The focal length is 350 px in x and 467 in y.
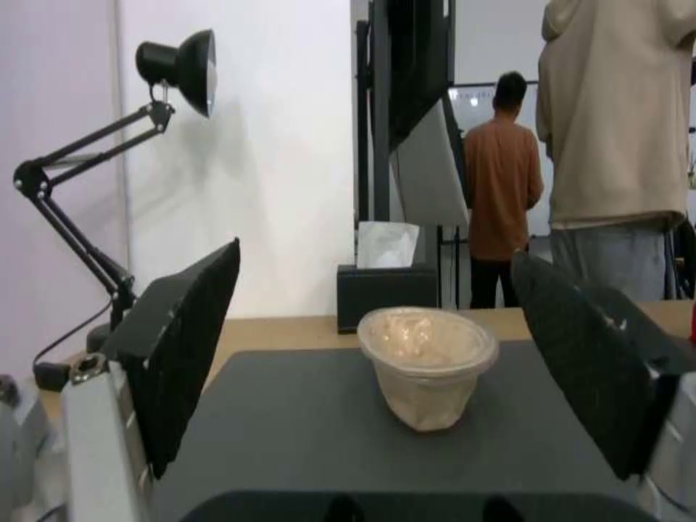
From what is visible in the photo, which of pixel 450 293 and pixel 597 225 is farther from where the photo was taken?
pixel 450 293

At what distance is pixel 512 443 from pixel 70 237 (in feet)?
2.425

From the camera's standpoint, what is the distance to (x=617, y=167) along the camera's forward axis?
0.971 m

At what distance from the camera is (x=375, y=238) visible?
0.717m

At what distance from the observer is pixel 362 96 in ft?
4.116

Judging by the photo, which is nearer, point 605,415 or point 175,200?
point 605,415

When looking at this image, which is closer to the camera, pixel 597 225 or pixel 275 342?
pixel 275 342

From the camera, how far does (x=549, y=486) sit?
28.7cm

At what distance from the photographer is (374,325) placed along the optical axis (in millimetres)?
461

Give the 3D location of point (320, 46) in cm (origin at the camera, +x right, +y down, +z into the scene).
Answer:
(-5.9, -38.0, 81.6)

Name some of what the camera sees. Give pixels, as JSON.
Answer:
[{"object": "bowl", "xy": [427, 364]}]

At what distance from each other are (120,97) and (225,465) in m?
0.748

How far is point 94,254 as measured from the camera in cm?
63.7

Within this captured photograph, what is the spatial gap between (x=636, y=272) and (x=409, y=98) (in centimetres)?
76.2

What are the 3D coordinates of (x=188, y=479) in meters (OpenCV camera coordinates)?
(-0.140, 0.143, 0.309)

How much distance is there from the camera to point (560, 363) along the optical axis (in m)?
0.108

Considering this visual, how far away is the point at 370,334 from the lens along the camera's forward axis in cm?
43.7

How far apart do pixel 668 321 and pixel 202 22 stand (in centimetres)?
110.3
